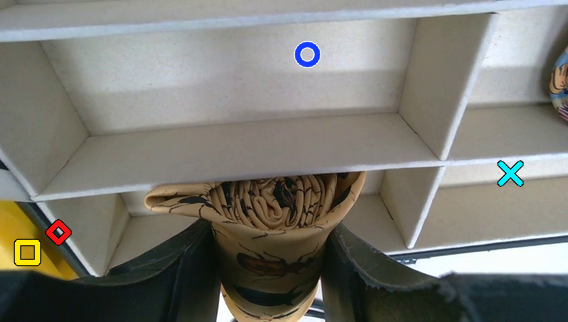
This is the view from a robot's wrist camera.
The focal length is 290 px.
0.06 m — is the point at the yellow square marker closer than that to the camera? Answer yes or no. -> no
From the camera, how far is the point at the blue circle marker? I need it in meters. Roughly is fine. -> about 0.13 m
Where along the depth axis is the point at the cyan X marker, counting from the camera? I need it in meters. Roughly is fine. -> about 0.19 m
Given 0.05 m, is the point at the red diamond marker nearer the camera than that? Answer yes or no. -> no
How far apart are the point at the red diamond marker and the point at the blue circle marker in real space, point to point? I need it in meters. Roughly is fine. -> about 0.13 m
